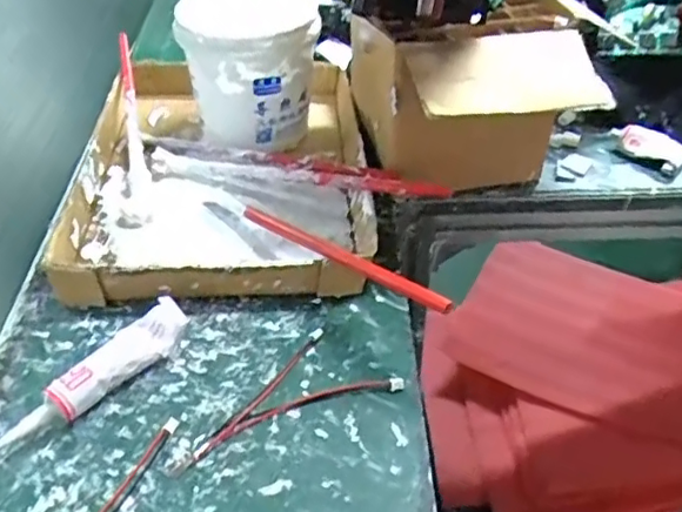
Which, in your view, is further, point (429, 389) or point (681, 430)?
point (429, 389)

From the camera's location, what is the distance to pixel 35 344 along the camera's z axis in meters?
0.460

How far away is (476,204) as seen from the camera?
58.6cm

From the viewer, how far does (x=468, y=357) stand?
1.006 m

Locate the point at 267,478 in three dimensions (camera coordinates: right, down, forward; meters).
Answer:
(-0.043, 0.129, 0.385)

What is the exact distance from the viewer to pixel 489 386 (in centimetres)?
99.1

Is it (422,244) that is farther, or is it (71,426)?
(422,244)

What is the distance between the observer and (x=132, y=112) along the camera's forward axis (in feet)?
2.105

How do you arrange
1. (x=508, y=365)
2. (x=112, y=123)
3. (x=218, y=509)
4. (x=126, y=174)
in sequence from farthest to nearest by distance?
(x=508, y=365)
(x=112, y=123)
(x=126, y=174)
(x=218, y=509)

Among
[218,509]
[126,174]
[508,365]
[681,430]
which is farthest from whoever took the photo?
[508,365]

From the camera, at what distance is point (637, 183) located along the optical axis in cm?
59.1

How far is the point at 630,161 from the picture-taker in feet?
2.037

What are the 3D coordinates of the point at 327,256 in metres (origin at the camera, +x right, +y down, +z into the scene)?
(-0.010, 0.000, 0.466)

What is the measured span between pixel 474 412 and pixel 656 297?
33.6cm

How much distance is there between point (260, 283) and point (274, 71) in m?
0.209

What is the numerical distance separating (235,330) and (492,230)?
27.0 cm

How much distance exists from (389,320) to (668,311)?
673 mm

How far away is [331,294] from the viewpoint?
491 mm

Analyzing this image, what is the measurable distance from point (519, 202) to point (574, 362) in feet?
1.497

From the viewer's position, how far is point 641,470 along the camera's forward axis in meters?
0.829

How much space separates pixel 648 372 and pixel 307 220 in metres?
0.585

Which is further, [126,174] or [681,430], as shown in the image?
[681,430]

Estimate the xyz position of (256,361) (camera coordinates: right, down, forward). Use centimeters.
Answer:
(-5.7, 7.1, 44.8)
